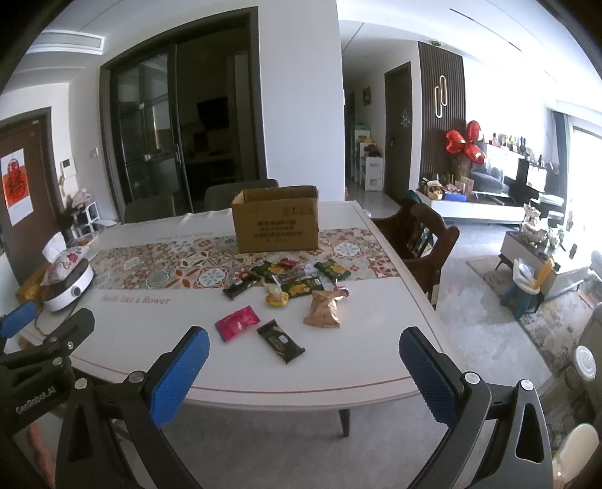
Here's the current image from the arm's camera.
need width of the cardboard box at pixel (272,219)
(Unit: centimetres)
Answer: Around 22.5 cm.
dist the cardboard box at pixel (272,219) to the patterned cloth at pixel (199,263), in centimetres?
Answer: Around 24.9 cm.
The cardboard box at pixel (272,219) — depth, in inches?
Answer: Around 23.6 in.
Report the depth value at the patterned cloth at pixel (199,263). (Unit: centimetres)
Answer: Around 61.9 cm.
